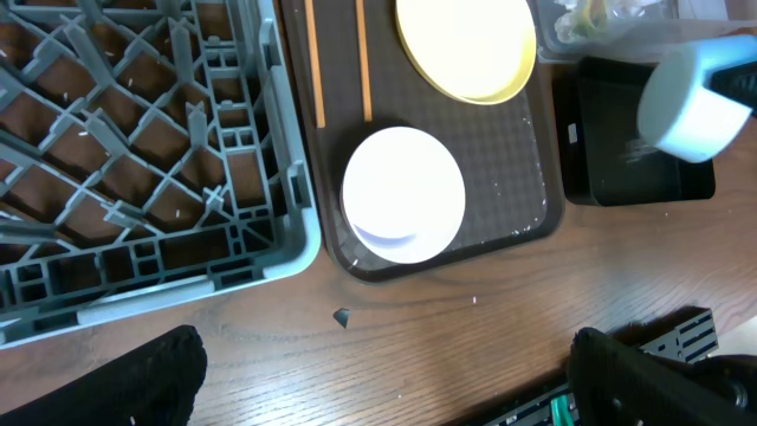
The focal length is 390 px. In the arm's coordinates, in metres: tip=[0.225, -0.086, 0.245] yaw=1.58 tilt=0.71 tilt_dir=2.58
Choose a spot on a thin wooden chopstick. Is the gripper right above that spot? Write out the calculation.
Thin wooden chopstick: pixel (316, 92)
Where the gripper would land: (253, 285)
Offset right in the picture ≈ 0.047 m
Offset up in the picture ≈ 0.175 m
Picture right, in the arm's axes = (cos(yaw), sin(yaw)) = (cos(1.58), sin(1.58)) = (-0.009, 1.000)
Picture up, in the arm's axes = (-sin(yaw), cos(yaw)) = (-1.000, -0.009)
Move = offset right × picture right + offset up × picture up = 0.047 × (-0.009, 1.000) + 0.175 × (-1.000, -0.009) = (-0.175, 0.045) m
New position = tip + move = (0.225, -0.086) + (-0.175, 0.045) = (0.050, -0.041) m
Distance to move = √((-0.175)² + 0.045²) = 0.181 m
Lined up (within 0.02 m)? 0.181 ≥ 0.02, so no
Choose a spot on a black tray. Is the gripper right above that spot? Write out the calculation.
Black tray: pixel (498, 137)
Where the gripper would land: (253, 285)
Offset right in the picture ≈ 0.263 m
Offset up in the picture ≈ 0.163 m
Picture right, in the arm's axes = (cos(yaw), sin(yaw)) = (cos(1.58), sin(1.58)) = (-0.009, 1.000)
Picture up, in the arm's axes = (-sin(yaw), cos(yaw)) = (-1.000, -0.009)
Move = offset right × picture right + offset up × picture up = 0.263 × (-0.009, 1.000) + 0.163 × (-1.000, -0.009) = (-0.165, 0.262) m
New position = tip + move = (0.225, -0.086) + (-0.165, 0.262) = (0.060, 0.176) m
Distance to move = √((-0.165)² + 0.262²) = 0.310 m
Lined up (within 0.02 m)? 0.310 ≥ 0.02, so no
